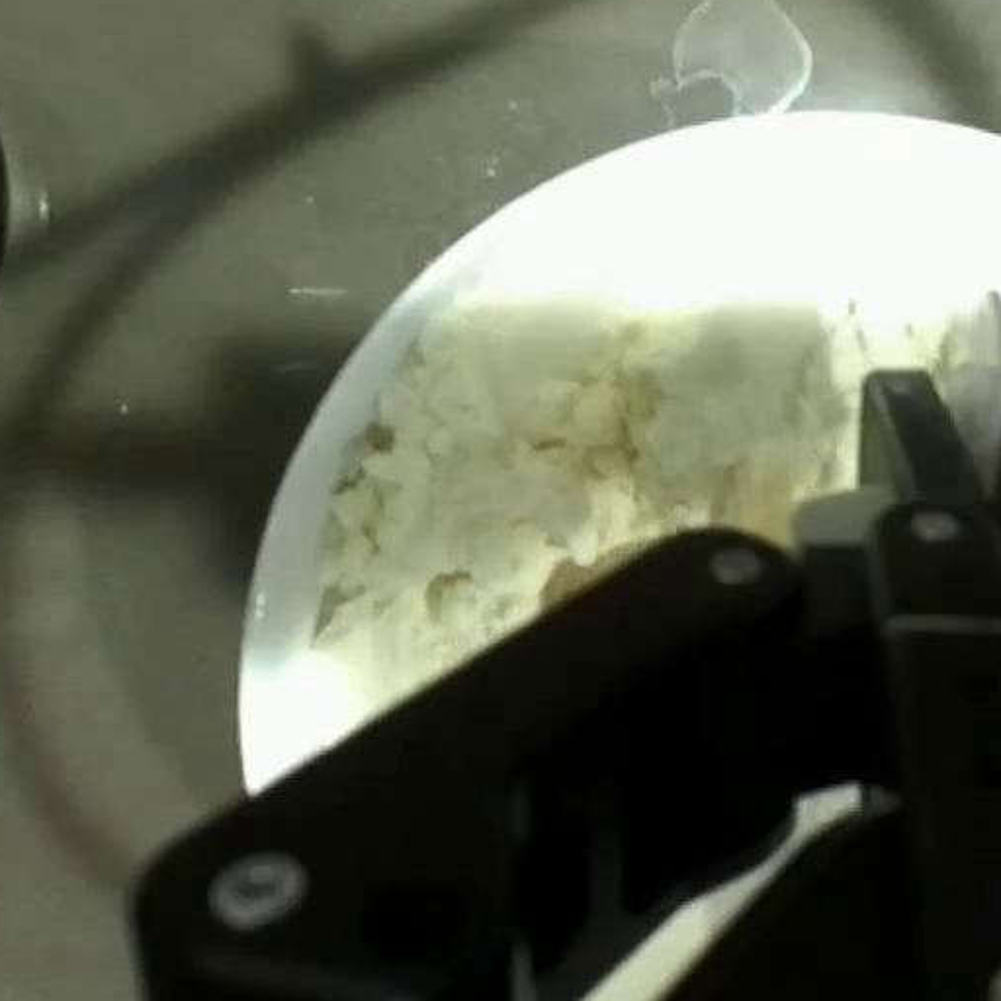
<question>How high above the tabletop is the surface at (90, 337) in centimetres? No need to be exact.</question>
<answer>0 centimeters.</answer>
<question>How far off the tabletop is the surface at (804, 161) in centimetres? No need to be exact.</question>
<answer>8 centimeters.</answer>
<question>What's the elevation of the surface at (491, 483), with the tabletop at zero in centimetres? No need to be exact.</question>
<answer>7 centimeters.</answer>
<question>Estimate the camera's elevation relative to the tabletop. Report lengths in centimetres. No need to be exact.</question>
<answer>27 centimeters.</answer>
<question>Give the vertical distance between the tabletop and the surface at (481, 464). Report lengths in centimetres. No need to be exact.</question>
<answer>7 centimeters.</answer>
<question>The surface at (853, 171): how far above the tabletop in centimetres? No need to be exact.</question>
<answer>8 centimeters.</answer>
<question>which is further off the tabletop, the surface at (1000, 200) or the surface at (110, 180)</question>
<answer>The surface at (1000, 200).</answer>
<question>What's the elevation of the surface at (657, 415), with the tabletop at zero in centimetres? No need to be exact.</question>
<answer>7 centimeters.</answer>
